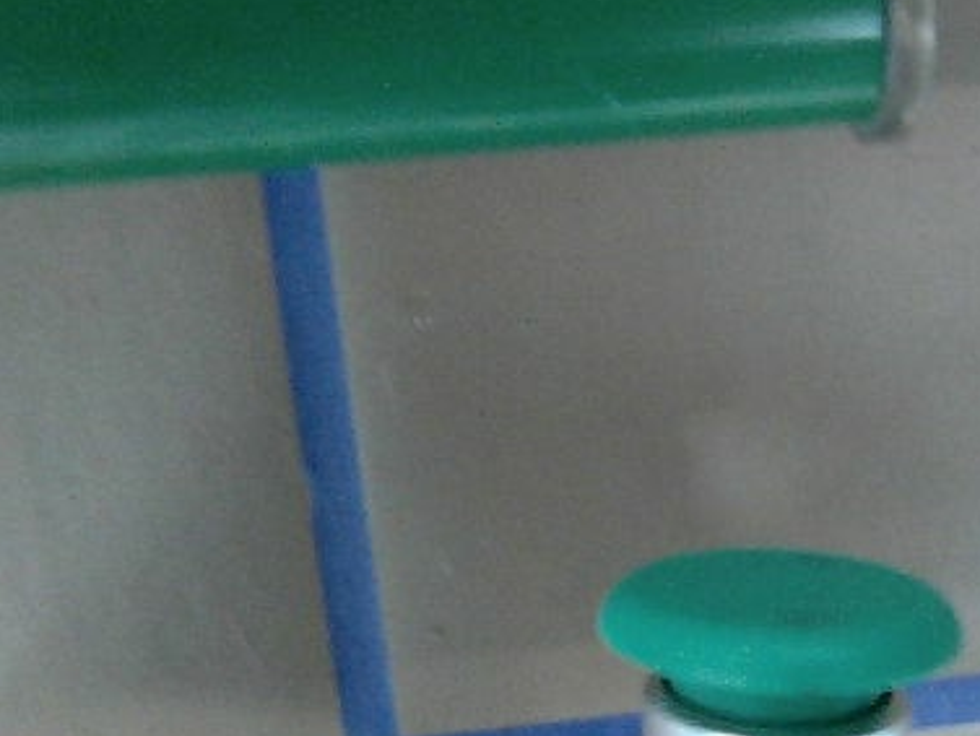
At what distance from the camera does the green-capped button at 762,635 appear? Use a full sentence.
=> Looking through the camera, the green-capped button at 762,635 is about 12.9cm away.
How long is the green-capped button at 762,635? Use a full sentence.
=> The longest side of the green-capped button at 762,635 is approximately 4.3cm.
